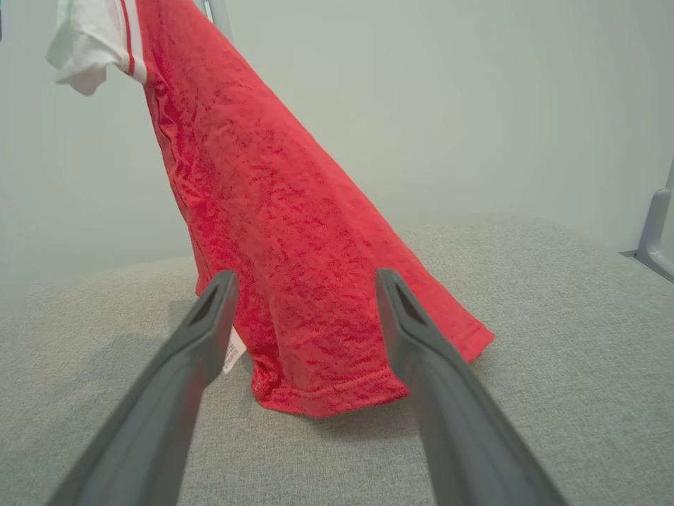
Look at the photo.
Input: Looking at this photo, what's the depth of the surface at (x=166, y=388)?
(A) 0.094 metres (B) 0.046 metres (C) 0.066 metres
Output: C
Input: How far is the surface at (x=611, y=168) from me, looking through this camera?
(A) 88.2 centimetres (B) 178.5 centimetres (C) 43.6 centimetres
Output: A
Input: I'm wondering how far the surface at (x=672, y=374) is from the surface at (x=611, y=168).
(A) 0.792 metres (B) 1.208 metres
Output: A
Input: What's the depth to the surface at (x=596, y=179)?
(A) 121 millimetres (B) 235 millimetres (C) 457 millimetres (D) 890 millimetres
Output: D
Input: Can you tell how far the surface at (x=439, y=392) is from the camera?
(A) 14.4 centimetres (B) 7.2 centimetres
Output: B
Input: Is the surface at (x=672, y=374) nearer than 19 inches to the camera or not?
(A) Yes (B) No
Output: A
